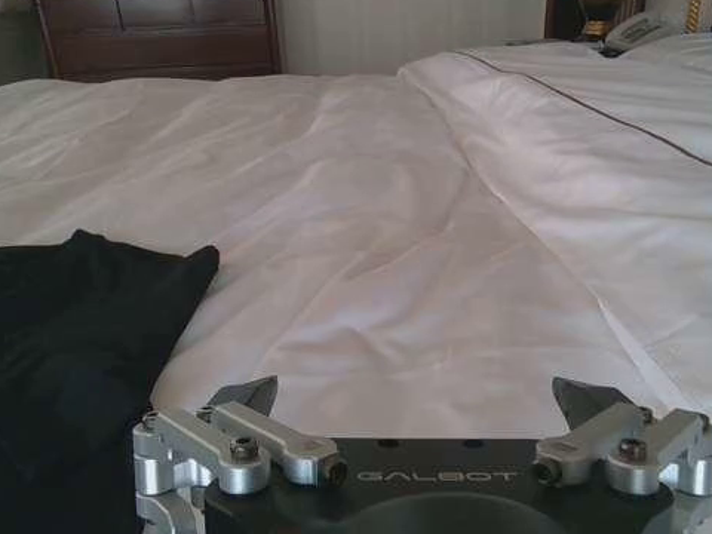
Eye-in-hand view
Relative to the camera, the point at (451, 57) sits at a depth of 52.3 in.
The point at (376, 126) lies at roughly 37.4 in from the camera.
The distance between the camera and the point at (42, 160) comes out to 34.4 in.
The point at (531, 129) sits 29.8 in from the camera.
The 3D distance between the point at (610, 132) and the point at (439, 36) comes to 119.6 in.
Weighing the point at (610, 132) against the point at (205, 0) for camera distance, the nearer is the point at (610, 132).
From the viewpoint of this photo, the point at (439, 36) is 134.1 in away.
